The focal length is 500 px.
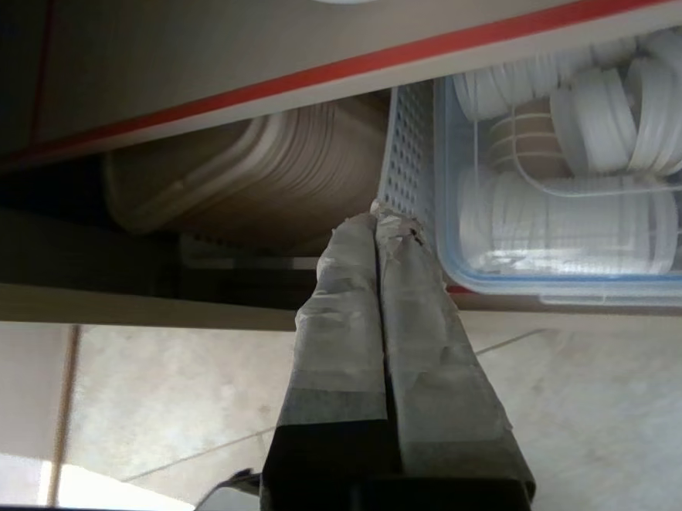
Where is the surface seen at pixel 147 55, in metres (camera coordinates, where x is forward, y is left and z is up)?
(0.313, 0.123, 0.126)

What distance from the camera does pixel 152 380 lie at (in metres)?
0.987

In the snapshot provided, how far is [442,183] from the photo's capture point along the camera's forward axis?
42.0 cm

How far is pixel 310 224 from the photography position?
530mm

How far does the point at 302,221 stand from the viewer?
0.523m

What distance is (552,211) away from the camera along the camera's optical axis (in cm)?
37.3

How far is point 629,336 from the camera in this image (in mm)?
593

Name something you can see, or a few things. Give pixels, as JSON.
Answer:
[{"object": "clear plastic bin", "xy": [609, 282]}]

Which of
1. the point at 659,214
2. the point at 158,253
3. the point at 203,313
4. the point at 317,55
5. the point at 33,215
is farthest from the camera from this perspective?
the point at 158,253

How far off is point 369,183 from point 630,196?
222 mm

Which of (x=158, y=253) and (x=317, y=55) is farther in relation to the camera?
(x=158, y=253)

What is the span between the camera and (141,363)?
1.012 m

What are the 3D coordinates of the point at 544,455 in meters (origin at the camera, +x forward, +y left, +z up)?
(0.614, -0.250, -0.247)

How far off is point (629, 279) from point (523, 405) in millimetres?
352

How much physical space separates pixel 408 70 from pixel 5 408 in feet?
3.645

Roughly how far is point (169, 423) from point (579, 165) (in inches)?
33.45

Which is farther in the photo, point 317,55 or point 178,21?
point 178,21

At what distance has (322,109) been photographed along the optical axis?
0.427m
